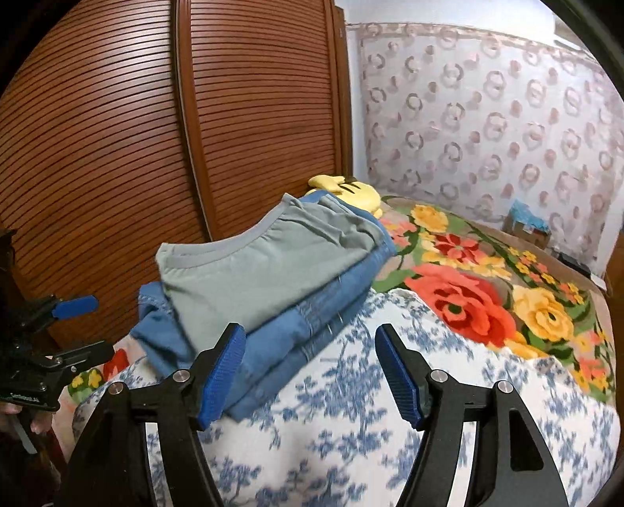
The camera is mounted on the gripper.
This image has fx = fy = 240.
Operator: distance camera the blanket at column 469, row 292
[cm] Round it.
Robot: 66 cm
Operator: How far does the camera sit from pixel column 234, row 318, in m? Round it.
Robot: 0.19 m
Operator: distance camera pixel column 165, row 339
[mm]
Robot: 191 mm
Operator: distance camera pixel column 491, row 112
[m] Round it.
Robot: 1.14 m
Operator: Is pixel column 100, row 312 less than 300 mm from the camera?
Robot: no
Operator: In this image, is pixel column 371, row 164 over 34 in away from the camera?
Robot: yes
